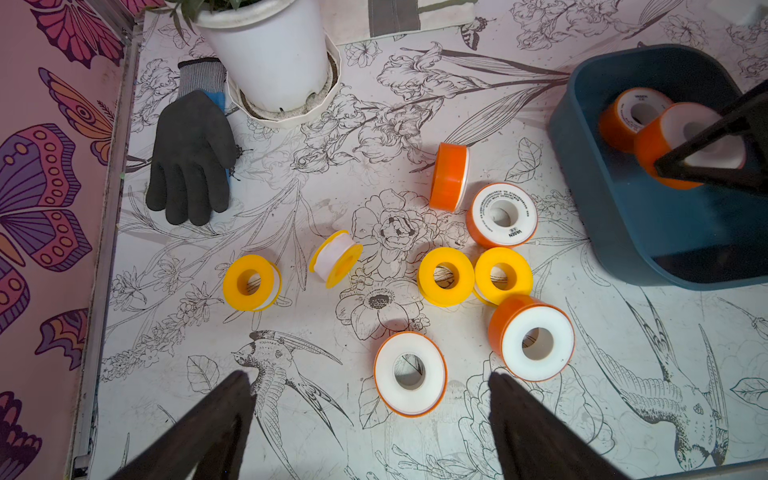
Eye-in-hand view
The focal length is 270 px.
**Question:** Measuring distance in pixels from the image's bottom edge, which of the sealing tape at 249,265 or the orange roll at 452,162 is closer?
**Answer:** the sealing tape

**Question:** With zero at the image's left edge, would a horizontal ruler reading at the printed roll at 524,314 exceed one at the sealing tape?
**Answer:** yes

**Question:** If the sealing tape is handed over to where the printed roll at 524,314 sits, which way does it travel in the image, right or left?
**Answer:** right

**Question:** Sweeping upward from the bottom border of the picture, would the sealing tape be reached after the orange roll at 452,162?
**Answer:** no

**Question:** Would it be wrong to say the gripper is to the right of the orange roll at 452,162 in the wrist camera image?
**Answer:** yes

